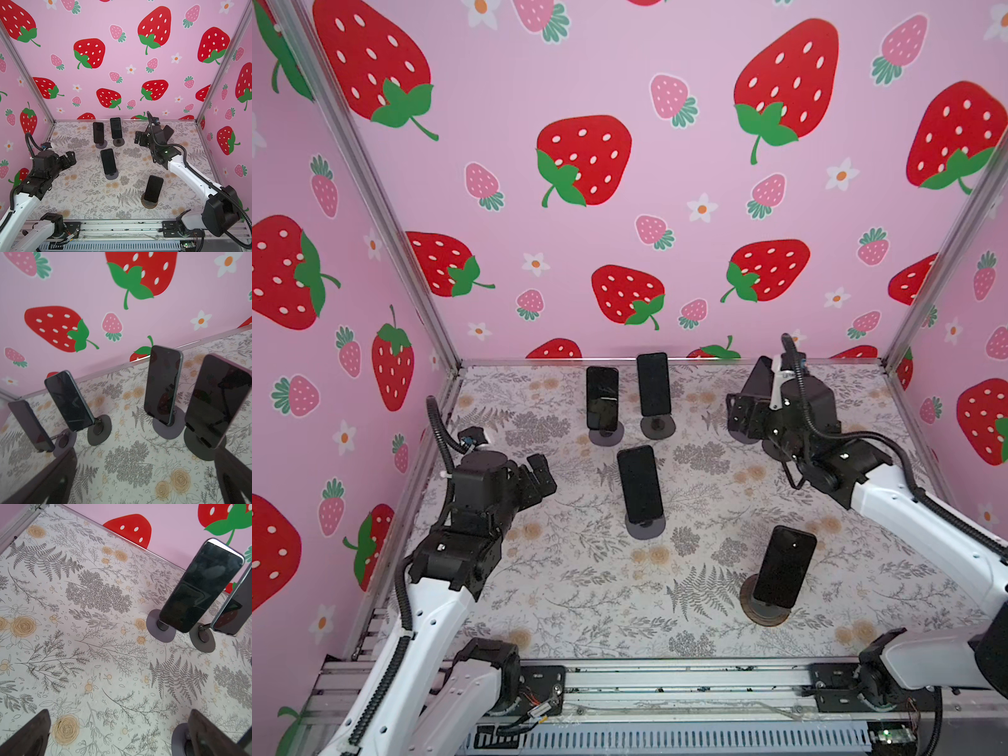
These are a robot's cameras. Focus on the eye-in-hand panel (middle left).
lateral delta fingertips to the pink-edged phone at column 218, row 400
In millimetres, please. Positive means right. 111
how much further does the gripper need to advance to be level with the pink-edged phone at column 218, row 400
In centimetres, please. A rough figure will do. 11
